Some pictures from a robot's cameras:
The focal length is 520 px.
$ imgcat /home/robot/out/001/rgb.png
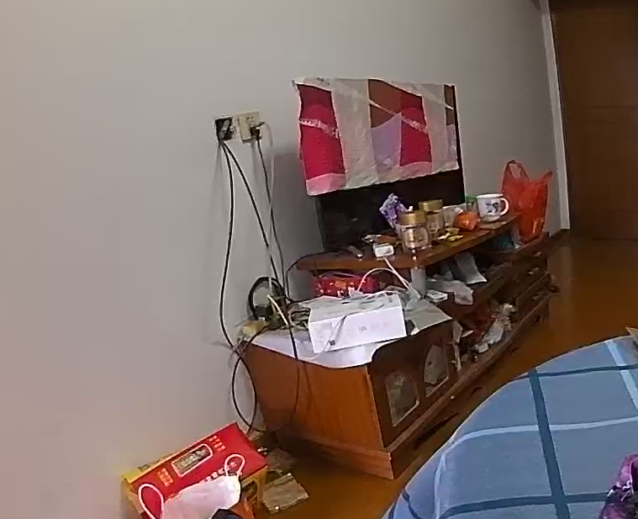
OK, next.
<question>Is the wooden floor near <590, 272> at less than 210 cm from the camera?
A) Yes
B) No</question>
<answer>B</answer>
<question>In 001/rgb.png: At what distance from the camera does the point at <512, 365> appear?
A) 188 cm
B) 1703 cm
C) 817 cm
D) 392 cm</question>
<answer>A</answer>
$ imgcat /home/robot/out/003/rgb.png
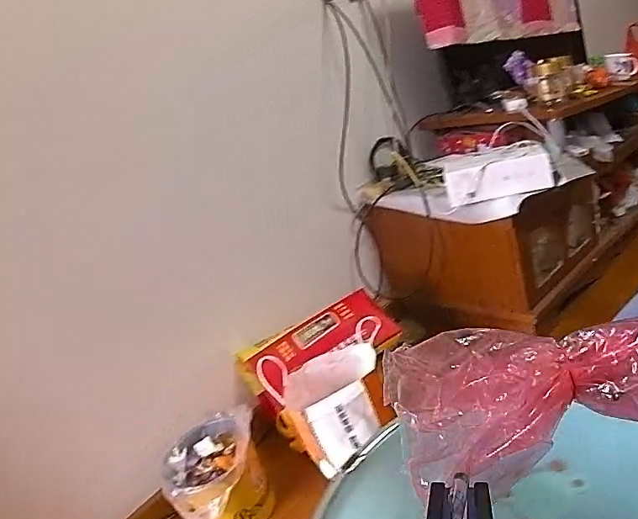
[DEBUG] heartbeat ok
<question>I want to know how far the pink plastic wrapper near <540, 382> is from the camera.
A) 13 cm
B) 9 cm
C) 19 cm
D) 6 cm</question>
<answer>A</answer>
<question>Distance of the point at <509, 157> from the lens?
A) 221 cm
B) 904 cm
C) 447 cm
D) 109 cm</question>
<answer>D</answer>
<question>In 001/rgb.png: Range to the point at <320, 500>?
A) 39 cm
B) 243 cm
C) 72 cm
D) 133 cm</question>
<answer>D</answer>
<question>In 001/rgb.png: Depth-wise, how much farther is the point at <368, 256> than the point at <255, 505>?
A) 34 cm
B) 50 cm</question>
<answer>A</answer>
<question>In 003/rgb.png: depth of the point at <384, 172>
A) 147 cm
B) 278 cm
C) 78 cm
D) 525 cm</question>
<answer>A</answer>
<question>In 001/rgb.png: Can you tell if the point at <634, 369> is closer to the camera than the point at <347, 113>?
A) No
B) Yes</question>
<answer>B</answer>
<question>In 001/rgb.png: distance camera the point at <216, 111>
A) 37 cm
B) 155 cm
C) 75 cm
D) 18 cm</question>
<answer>B</answer>
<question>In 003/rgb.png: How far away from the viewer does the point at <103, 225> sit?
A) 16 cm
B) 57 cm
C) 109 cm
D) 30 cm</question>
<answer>C</answer>
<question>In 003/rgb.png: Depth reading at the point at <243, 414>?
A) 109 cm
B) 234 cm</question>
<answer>A</answer>
